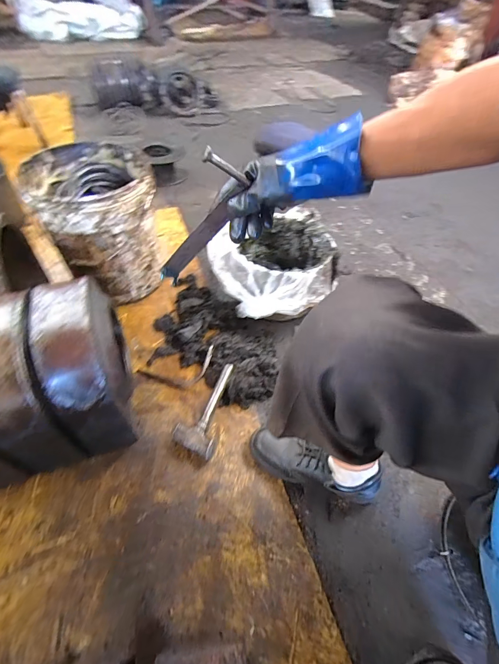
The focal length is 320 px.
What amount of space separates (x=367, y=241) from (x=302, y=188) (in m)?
0.955

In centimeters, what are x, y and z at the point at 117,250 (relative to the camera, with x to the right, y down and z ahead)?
(-34.0, -21.0, 82.1)

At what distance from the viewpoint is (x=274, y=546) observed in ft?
1.964

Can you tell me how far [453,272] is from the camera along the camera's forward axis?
1144 millimetres

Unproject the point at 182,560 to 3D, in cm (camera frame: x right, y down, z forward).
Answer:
(-12.3, 41.9, 58.1)

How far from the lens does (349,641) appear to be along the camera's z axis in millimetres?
521

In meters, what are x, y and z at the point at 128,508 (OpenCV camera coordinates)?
(-0.241, 0.351, 0.631)

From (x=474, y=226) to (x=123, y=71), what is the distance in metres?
2.114

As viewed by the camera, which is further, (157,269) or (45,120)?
(45,120)

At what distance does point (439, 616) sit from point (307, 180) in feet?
2.462

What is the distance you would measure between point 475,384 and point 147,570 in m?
0.612

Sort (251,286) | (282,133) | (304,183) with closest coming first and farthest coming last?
(304,183)
(251,286)
(282,133)

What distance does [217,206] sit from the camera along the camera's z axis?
47.8cm

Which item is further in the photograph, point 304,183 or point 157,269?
point 157,269

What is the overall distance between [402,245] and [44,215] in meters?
1.197

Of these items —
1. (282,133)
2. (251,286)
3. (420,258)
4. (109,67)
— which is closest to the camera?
(251,286)

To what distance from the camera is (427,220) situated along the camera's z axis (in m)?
1.362

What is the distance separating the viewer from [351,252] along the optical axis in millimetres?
1219

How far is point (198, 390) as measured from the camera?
80.1 centimetres

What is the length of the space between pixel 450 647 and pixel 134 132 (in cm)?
226.3

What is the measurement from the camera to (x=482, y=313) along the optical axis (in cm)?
102.7

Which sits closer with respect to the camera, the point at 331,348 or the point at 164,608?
the point at 331,348

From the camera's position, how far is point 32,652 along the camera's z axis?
1.630 feet
